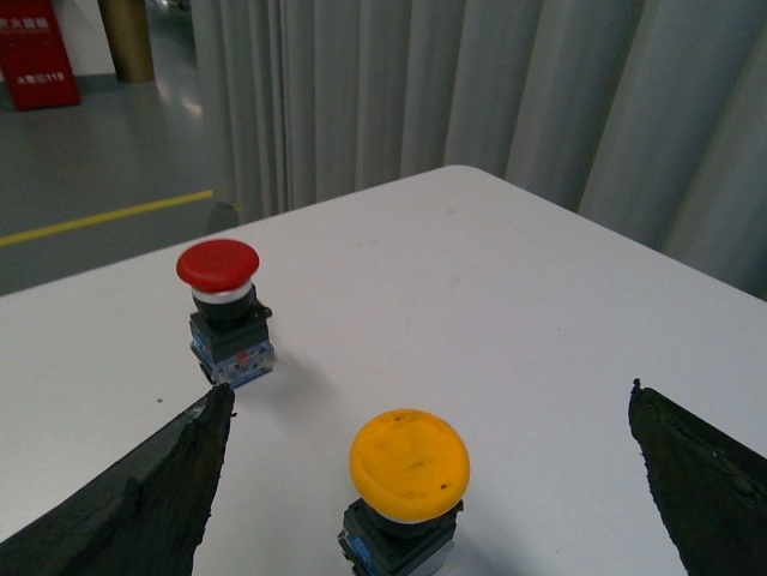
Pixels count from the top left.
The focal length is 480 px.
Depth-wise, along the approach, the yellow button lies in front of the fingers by twenty-nine millimetres.
